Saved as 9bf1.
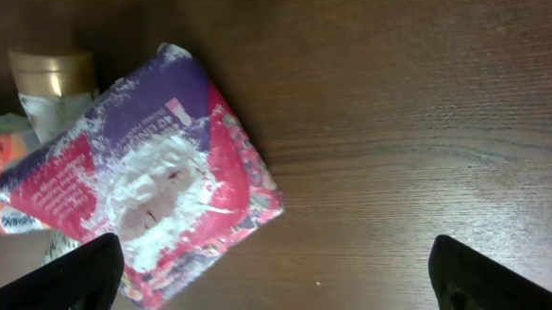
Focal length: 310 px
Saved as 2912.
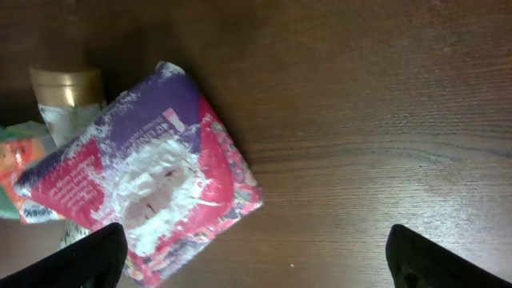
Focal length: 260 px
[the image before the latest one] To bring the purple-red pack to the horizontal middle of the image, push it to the right.
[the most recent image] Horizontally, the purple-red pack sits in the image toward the left.
